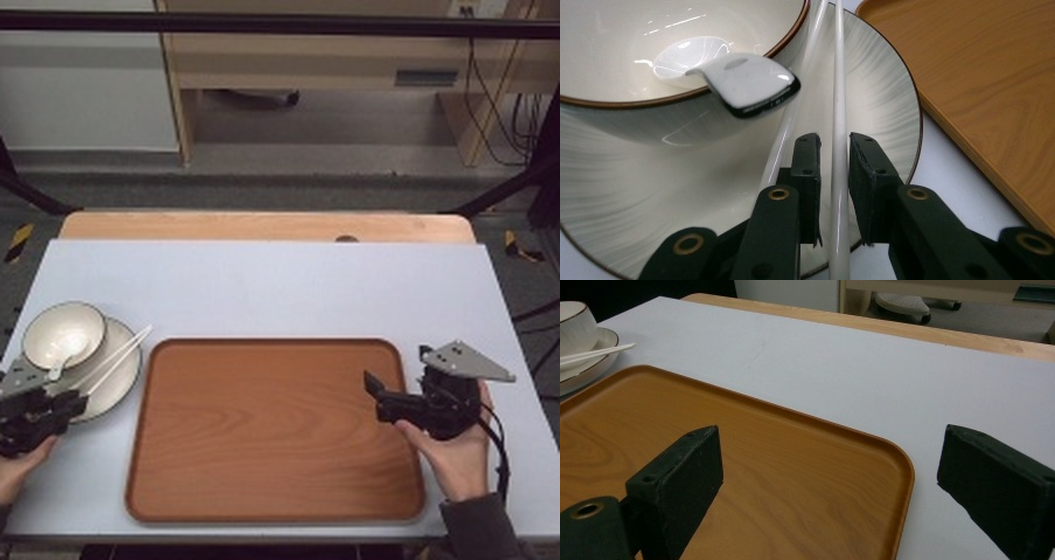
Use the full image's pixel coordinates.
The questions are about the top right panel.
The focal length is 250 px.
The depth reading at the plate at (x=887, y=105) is 14.2 centimetres.
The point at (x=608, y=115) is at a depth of 7.6 centimetres.
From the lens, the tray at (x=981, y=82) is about 17.0 centimetres away.
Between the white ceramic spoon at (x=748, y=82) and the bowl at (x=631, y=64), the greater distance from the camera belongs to the bowl.
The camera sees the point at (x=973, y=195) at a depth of 13.5 centimetres.
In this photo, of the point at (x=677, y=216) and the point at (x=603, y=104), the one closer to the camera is the point at (x=603, y=104).
